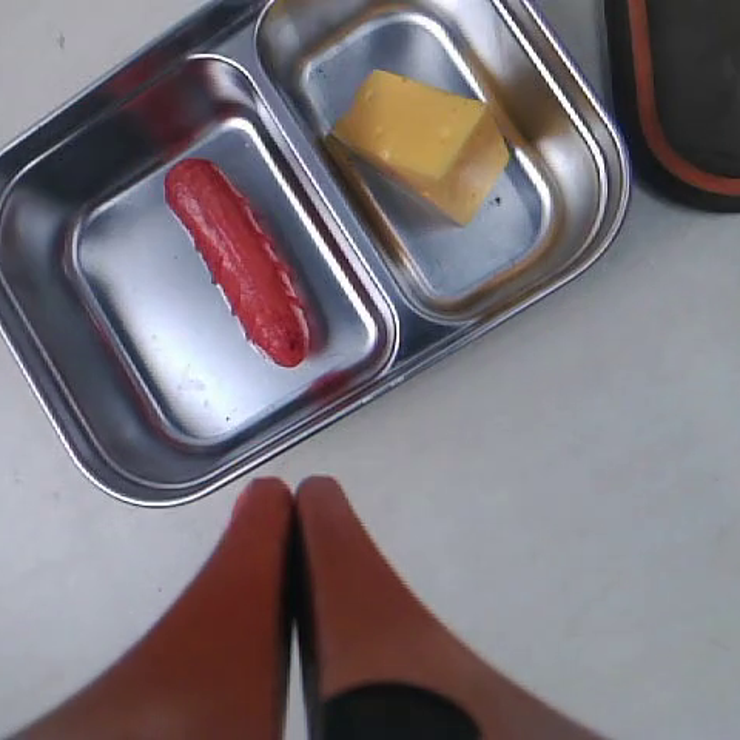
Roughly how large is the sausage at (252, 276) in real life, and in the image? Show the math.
Actual span ≈ 9.6 cm
Edges: (185, 161), (301, 361)
Span in pixels = √((301 − 185)² + (361 − 161)²) = 231 px
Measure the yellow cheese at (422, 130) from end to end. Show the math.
Actual span ≈ 6.8 cm
Edges: (361, 88), (495, 180)
Span in pixels = √((495 − 361)² + (180 − 88)²) = 163 px
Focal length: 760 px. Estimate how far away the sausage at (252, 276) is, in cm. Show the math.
Depth = focal length × actual span / span in pixels = 760 × 9.6 / 231 = 31.6 cm
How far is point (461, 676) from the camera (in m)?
0.067
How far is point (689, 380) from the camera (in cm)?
30.6
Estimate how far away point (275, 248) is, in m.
0.326
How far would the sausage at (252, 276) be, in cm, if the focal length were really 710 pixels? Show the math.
Depth = focal length × actual span / span in pixels = 710 × 9.6 / 231 = 29.5 cm
